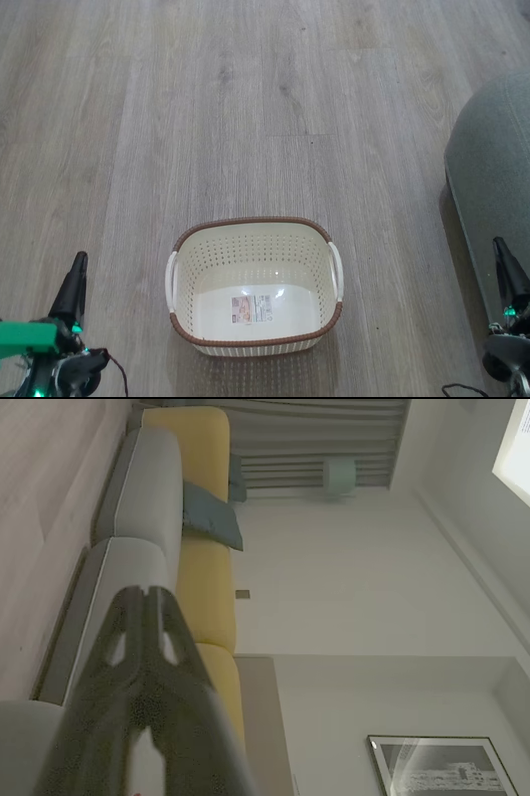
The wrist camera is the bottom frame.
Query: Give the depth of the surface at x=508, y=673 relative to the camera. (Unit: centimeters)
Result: 342cm
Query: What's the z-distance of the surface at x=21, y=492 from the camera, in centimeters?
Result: 125cm
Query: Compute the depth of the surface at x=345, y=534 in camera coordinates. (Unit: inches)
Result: 165in
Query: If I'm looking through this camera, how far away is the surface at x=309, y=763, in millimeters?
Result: 2972mm
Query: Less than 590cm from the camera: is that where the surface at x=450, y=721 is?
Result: yes
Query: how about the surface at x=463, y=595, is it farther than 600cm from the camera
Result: no
